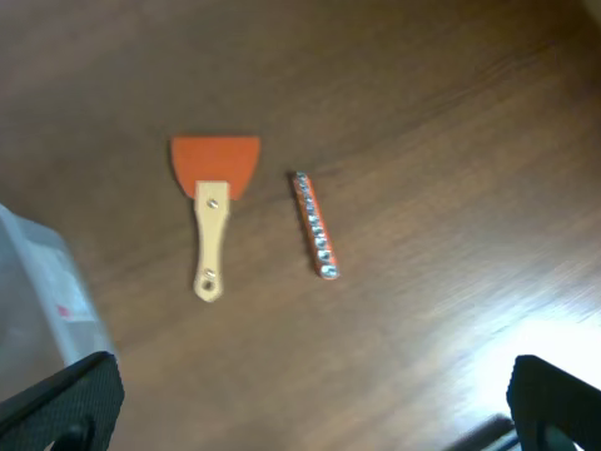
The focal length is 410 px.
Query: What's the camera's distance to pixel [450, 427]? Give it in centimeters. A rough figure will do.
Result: 42
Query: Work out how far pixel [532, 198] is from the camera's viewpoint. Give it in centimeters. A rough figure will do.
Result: 45
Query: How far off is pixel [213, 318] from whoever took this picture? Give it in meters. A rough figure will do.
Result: 0.44
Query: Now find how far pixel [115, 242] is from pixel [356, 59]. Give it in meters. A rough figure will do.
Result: 0.35
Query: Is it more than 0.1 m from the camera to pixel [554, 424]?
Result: no
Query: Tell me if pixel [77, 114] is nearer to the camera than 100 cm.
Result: yes
